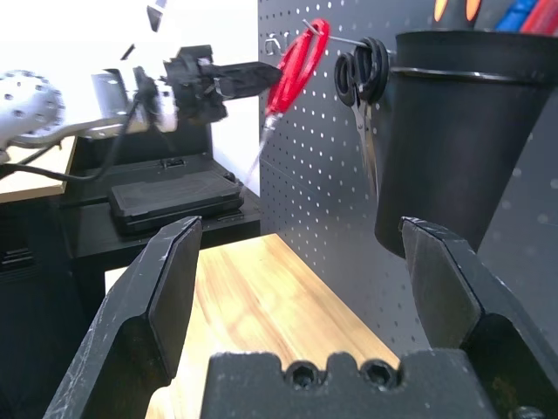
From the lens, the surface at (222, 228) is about 904 mm away.
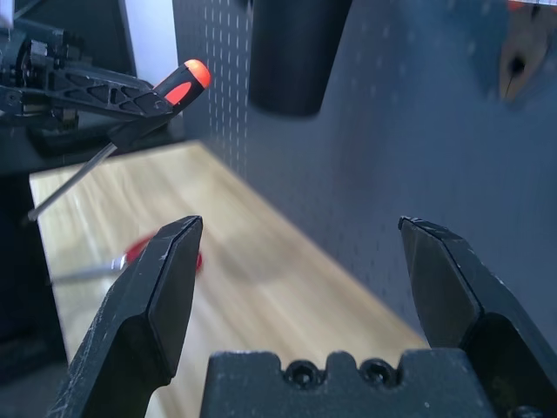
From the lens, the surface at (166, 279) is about 89 mm away.
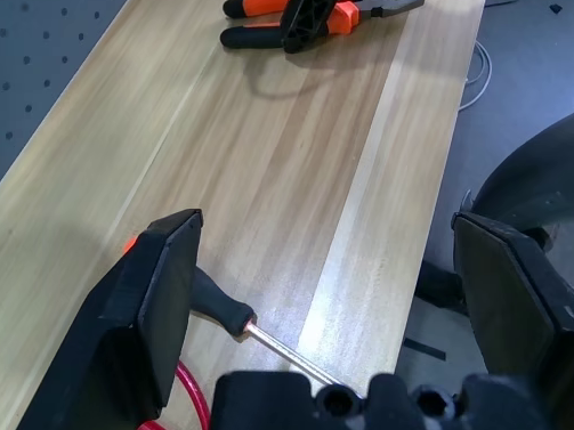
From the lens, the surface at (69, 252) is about 287 mm away.
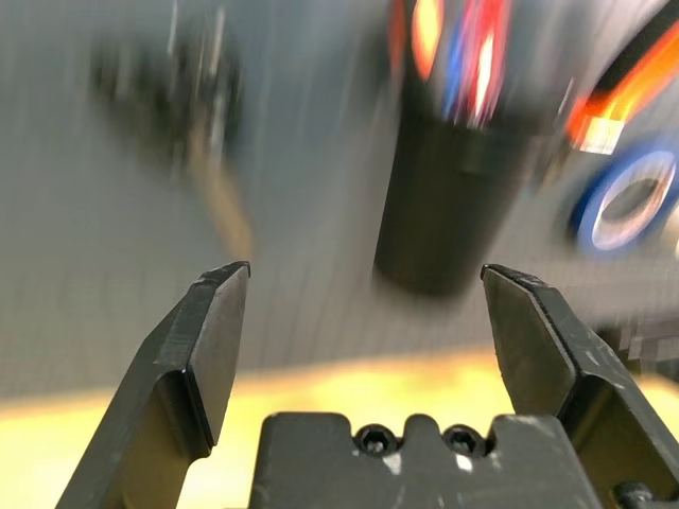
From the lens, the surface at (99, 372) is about 335 mm away.
